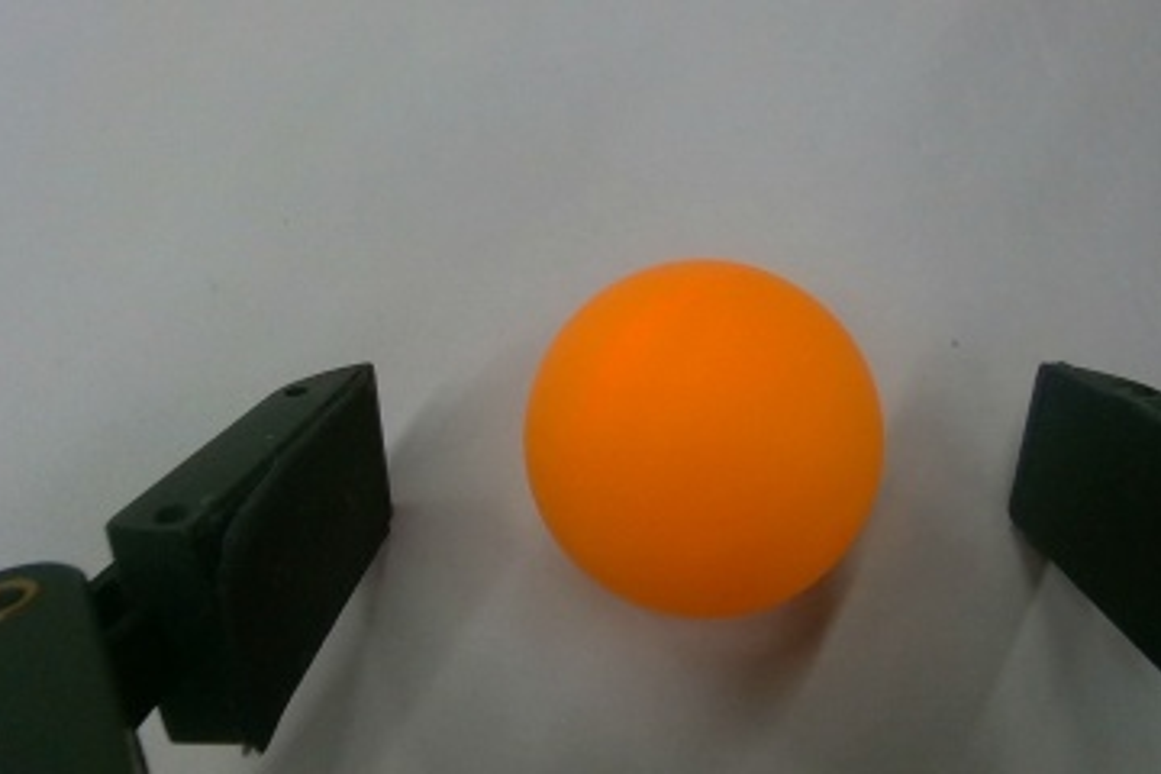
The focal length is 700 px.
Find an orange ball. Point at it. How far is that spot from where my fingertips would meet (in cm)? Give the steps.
Where the fingertips would meet: pixel (689, 427), depth ≈ 11.2 cm
Orange ball: pixel (704, 417), depth ≈ 6.5 cm
Ahead = object depth - fingertip depth = 6.5 - 11.2 = -4.7 cm
Right of the fingertips ≈ -0.3 cm
Down from the fingertips ≈ -0.4 cm
Total distance = sqrt(ahead^2 + right^2 + down^2) = sqrt((-4.7)^2 + (-0.3)^2 + (-0.4)^2) = 4.7 cm
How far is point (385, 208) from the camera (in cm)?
12.0
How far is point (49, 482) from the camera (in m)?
0.100
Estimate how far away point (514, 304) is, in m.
0.112
